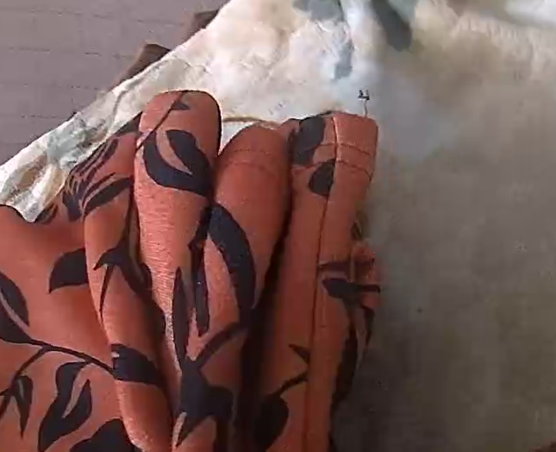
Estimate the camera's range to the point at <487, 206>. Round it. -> About 16 centimetres
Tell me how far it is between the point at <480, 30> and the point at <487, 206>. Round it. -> About 7 centimetres
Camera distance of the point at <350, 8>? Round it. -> About 21 centimetres
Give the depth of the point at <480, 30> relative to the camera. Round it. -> About 18 centimetres
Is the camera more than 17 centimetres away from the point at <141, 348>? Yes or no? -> No
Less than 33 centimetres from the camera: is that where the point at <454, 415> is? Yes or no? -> Yes
